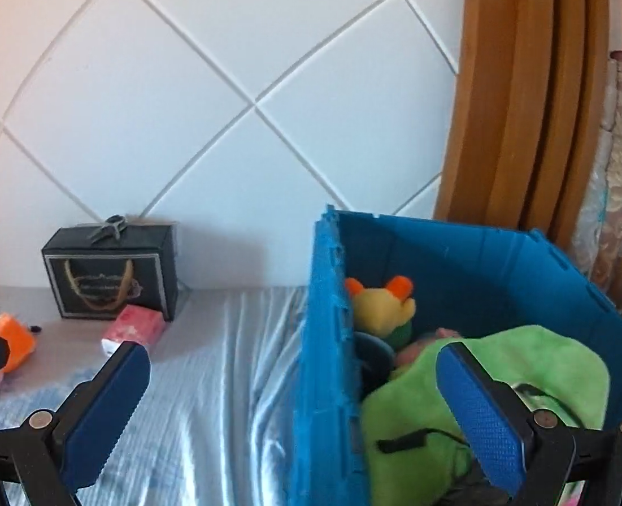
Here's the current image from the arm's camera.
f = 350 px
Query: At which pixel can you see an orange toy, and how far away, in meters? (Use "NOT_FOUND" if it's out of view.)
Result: <14, 340>, 0.466 m
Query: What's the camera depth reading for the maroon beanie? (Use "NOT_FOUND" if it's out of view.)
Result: NOT_FOUND
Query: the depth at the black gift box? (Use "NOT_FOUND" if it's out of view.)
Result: approx. 0.587 m
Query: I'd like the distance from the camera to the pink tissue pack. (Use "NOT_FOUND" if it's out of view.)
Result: approx. 0.593 m
